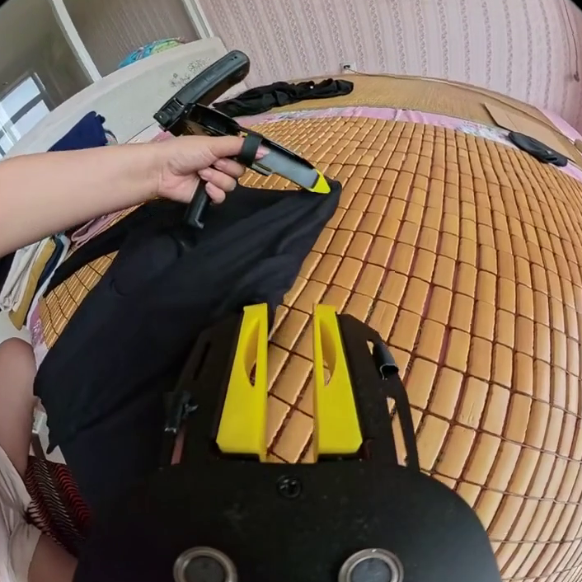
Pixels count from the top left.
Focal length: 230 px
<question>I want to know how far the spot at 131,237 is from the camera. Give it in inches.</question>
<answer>13.1 inches.</answer>
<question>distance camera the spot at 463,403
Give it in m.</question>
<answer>0.125 metres.</answer>
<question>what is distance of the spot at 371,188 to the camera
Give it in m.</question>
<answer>0.276 metres.</answer>
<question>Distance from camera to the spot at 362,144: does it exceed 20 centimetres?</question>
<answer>Yes.</answer>
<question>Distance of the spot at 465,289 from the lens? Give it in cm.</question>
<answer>17.3 centimetres.</answer>
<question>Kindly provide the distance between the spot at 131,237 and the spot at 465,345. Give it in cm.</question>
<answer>46.6 centimetres.</answer>
